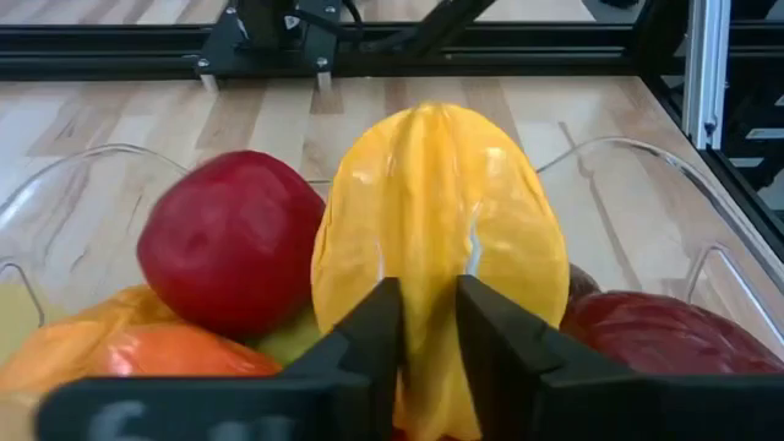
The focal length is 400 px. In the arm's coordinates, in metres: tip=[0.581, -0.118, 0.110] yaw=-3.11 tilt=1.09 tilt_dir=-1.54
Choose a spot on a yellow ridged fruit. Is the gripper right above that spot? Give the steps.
Yellow ridged fruit: at (437, 233)
Spot straight below the gripper: (431, 293)
Offset right in the picture ≈ 0.001 m
Offset up in the picture ≈ 0.005 m
Picture right, in the arm's axes = (cos(yaw), sin(yaw)) = (cos(-3.11), sin(-3.11)) = (-1.000, -0.032)
Picture up, in the arm's axes = (-sin(yaw), cos(yaw)) = (0.032, -1.000)
Move = offset right * picture right + offset up * picture up = 0.001 * (-1.000, -0.032) + 0.005 * (0.032, -1.000) = (-0.001, -0.005) m
Target = tip + move = (0.581, -0.118) + (-0.001, -0.005) = (0.580, -0.123) m
Distance to move = sqrt((-0.001)^2 + (-0.005)^2) = 0.005 m
Lined up (within 0.02 m)? 0.005 < 0.02, so yes
